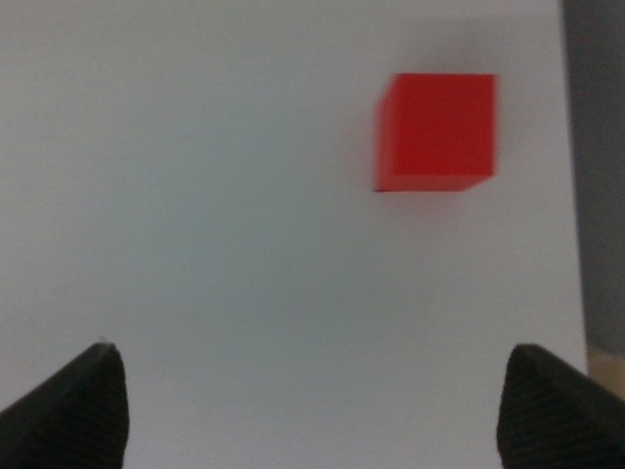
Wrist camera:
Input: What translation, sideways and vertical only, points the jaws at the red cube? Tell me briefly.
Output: Approximately 6.6cm right and 0.6cm up.
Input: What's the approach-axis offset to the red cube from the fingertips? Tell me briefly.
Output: 18.8cm.
